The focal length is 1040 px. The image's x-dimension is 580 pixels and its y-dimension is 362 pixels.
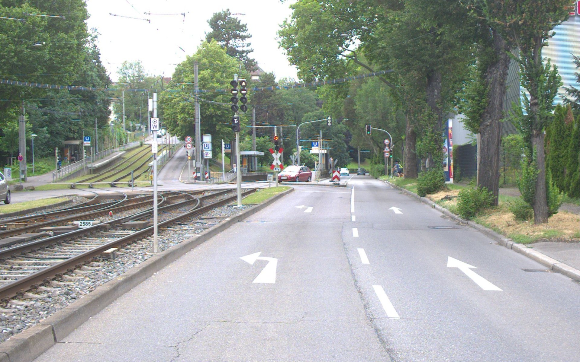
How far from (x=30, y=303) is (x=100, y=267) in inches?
155

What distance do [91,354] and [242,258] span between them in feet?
30.3

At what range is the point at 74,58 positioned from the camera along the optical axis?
76015 millimetres

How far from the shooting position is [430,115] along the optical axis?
179 feet

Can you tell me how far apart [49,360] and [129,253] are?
10.6 m

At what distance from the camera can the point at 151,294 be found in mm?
12289

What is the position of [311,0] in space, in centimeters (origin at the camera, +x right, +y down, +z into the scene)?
(168, -1248, 7333)

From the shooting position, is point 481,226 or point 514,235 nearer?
point 514,235

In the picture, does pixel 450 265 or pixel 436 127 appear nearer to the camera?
pixel 450 265

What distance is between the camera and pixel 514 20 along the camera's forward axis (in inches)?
848

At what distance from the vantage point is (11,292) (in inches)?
528

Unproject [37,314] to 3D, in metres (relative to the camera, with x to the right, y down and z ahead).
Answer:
(-2.61, 1.41, 10.76)

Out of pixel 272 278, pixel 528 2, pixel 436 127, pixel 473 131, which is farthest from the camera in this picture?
pixel 436 127

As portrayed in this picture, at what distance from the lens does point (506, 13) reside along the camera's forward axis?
70.5ft

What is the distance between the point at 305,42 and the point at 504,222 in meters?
41.5

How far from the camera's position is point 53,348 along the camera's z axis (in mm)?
8302

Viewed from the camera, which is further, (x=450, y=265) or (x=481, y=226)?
(x=481, y=226)

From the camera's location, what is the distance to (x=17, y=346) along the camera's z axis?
25.3 feet

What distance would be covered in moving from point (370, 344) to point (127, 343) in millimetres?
2123

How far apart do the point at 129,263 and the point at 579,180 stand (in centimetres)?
2318

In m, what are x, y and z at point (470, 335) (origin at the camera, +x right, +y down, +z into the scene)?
(1.74, 1.50, 9.86)

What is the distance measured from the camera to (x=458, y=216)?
32436 millimetres

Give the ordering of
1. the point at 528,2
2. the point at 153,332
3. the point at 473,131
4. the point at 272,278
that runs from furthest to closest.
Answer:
the point at 473,131, the point at 528,2, the point at 272,278, the point at 153,332
